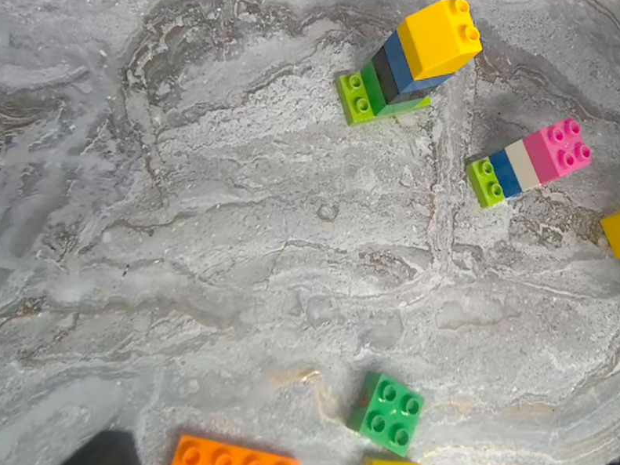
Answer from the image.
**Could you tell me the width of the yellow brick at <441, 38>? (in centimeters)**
4 centimetres

